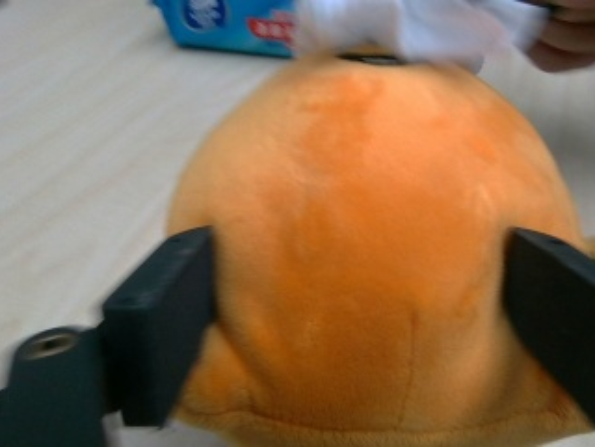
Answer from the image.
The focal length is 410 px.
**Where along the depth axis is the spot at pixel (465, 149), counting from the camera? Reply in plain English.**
Along the camera's viewing axis, the spot at pixel (465, 149) is 91 mm out.

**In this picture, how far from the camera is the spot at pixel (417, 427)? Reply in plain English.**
The estimated depth of the spot at pixel (417, 427) from the camera is 83 mm.

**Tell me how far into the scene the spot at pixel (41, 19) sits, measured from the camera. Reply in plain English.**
Measured from the camera, the spot at pixel (41, 19) is 347 mm away.

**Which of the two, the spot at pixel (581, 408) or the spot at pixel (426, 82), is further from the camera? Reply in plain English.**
Between the spot at pixel (581, 408) and the spot at pixel (426, 82), the object deeper in the scene is the spot at pixel (426, 82).

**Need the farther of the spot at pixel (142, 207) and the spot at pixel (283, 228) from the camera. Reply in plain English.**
Of the spot at pixel (142, 207) and the spot at pixel (283, 228), the more distant from the viewpoint is the spot at pixel (142, 207).

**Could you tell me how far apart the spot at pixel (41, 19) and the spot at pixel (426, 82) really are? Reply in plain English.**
The 3D distance between the spot at pixel (41, 19) and the spot at pixel (426, 82) comes to 375 mm.

